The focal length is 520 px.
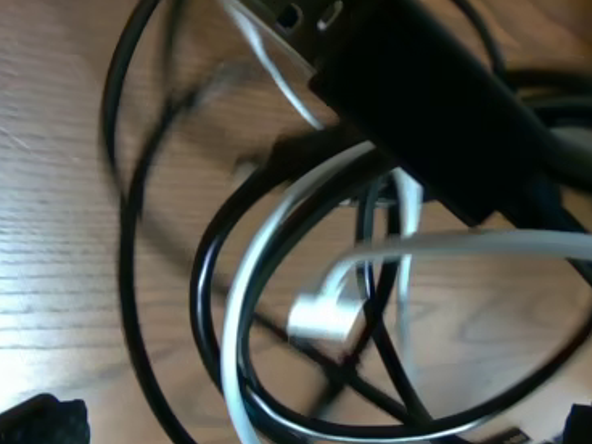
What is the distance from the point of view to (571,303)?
51.8 centimetres

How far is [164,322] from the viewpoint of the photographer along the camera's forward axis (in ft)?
0.83

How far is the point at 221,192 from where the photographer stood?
237 millimetres

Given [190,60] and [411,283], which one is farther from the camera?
[411,283]

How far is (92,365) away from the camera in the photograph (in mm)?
240

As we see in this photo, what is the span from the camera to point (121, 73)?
19.2 cm

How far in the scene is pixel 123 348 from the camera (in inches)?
9.66

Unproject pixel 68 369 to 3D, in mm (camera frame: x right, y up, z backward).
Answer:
(-100, -65, -234)

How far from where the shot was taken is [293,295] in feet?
0.96

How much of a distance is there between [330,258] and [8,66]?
17.8cm

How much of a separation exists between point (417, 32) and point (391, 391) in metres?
0.34

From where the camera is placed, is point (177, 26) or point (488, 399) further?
point (488, 399)

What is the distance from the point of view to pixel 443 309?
386 millimetres

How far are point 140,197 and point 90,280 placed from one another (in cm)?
4.1

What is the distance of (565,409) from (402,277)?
50.3 centimetres

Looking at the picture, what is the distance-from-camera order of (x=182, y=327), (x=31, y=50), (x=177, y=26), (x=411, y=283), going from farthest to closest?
(x=411, y=283) → (x=182, y=327) → (x=177, y=26) → (x=31, y=50)

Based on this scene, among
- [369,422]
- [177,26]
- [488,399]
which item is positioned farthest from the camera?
[488,399]

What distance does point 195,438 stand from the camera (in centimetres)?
30.0

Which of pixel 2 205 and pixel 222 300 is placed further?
pixel 222 300

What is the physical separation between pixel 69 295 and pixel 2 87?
86 millimetres

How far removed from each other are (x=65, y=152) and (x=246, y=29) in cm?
8.3

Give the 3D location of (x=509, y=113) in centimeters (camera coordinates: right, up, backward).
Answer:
(4.1, 2.1, -9.9)

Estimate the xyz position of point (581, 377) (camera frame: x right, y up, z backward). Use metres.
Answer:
(0.373, -0.203, -0.649)
